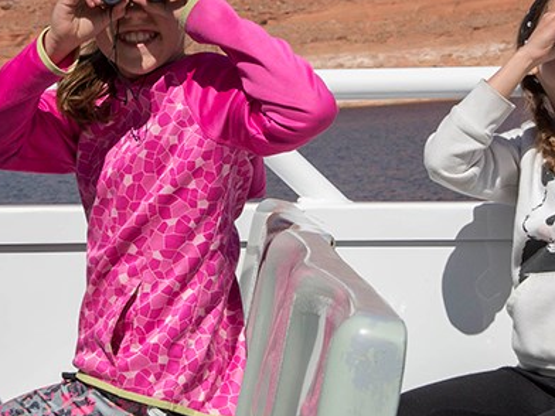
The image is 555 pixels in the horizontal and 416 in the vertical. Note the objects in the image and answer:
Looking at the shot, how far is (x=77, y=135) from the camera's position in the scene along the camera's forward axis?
7.97ft

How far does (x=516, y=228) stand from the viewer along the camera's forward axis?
2.44m

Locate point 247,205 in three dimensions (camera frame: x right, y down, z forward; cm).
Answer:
(-6, 0, 284)

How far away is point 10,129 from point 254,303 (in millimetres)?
611

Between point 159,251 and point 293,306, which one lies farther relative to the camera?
point 159,251

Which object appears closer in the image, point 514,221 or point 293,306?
point 293,306

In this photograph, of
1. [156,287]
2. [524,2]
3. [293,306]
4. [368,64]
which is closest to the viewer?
[293,306]

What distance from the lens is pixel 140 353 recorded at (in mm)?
2112

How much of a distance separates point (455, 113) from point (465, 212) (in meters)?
0.27

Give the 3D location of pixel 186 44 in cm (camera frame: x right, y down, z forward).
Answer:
(-16, -29, 244)

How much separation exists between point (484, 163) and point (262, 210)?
1.46 feet

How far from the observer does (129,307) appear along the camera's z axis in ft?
7.08

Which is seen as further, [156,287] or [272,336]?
[156,287]

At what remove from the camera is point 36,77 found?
231cm

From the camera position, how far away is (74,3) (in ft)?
7.34

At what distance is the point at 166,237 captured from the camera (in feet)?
7.16

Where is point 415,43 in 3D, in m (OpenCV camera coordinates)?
(6.87, -8.21, 67.36)

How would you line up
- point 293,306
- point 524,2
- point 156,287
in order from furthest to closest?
point 524,2, point 156,287, point 293,306

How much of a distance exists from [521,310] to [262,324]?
2.08 feet

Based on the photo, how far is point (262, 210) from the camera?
229 centimetres

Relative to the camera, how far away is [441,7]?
240 feet

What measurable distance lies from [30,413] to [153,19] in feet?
2.21

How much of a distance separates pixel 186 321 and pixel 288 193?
7444 millimetres
